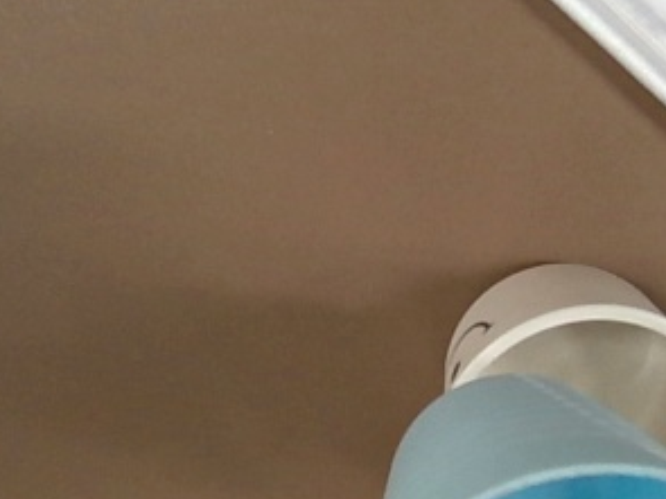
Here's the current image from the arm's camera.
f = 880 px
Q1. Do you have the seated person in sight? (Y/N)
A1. N.

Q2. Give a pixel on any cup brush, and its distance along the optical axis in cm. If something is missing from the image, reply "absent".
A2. absent

